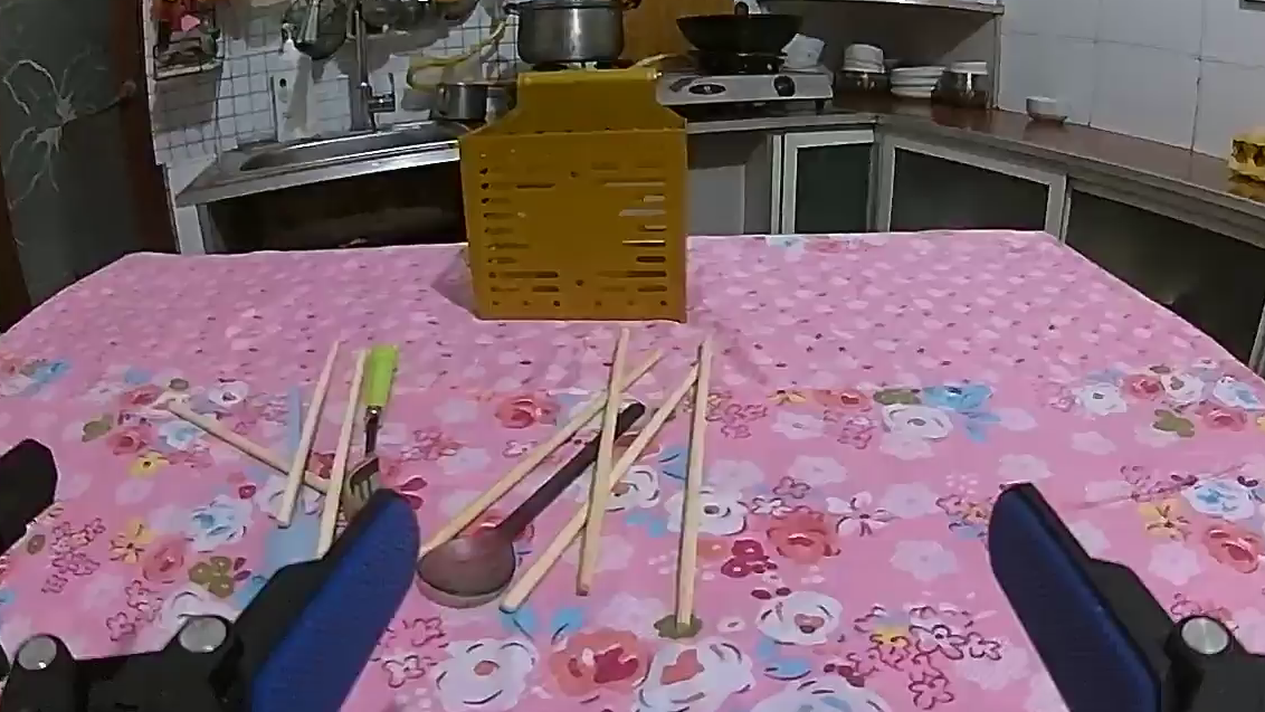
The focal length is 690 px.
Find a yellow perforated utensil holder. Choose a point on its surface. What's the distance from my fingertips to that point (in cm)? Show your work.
Where the fingertips would meet: pixel (705, 478), depth ≈ 12.9 cm
Yellow perforated utensil holder: pixel (577, 181), depth ≈ 43.7 cm
Ahead = object depth - fingertip depth = 43.7 - 12.9 = 30.8 cm
Right of the fingertips ≈ -8.0 cm
Down from the fingertips ≈ -10.6 cm
Total distance = √(ahead² + right² + down²) = √(30.8² + (-8.0)² + (-10.6)²) = 33.5 cm
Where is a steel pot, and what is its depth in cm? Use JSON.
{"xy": [571, 26], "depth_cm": 138.2}
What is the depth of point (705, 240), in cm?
63.1
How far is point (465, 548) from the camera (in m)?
0.240
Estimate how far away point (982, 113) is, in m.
1.759
